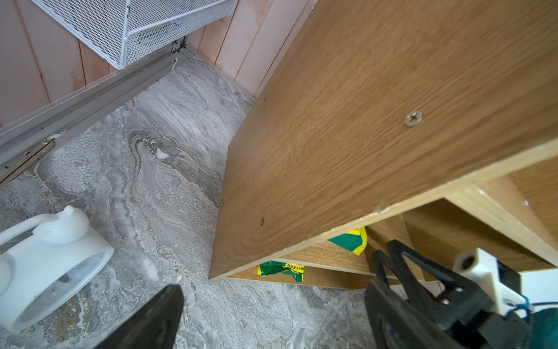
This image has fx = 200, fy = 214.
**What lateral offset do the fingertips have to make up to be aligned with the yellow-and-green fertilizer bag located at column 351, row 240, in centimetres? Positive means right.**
8.4

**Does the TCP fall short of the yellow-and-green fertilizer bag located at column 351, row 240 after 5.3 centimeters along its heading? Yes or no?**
yes

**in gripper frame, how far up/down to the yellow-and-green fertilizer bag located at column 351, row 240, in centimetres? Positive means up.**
-6.4

